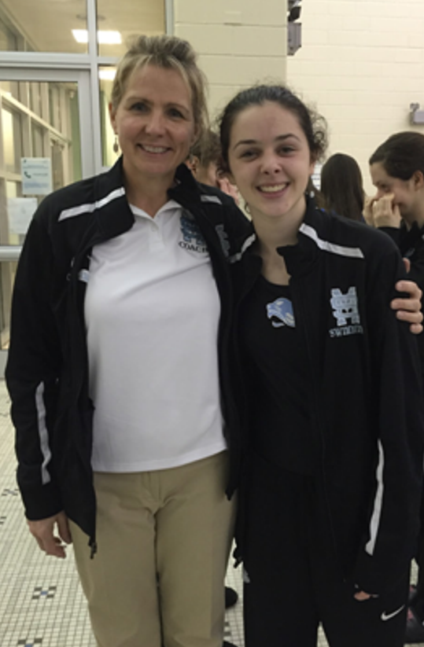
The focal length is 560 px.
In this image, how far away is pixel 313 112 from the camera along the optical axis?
1.29 m

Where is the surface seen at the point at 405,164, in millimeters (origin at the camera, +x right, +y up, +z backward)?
(623, 512, -1800)

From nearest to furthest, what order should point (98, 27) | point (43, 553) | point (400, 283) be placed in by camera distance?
point (400, 283)
point (43, 553)
point (98, 27)

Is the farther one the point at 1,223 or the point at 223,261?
the point at 1,223

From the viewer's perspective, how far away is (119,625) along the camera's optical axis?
124 cm

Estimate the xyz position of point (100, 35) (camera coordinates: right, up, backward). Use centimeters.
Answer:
(-82, 212, -415)

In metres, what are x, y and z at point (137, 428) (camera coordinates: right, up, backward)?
(-0.16, -0.22, -1.16)

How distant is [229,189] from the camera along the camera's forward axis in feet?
6.90

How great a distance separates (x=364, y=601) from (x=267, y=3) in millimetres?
3750

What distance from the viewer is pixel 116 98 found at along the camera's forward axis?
4.12ft

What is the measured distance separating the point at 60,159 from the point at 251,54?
1.68m

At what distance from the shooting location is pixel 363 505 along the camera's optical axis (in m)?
1.17

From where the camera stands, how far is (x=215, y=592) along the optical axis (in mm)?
1293

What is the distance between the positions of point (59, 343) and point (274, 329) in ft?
1.55

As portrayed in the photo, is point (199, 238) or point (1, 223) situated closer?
point (199, 238)

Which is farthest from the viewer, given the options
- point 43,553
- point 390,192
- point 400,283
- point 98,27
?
point 98,27

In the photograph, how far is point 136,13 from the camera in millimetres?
4085

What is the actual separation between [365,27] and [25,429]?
20.4ft

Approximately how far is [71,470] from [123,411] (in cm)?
16

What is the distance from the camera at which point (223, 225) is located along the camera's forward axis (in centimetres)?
134

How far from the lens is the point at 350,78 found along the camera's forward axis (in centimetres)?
608

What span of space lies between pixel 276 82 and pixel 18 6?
3.70m

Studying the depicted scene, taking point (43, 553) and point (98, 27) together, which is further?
point (98, 27)
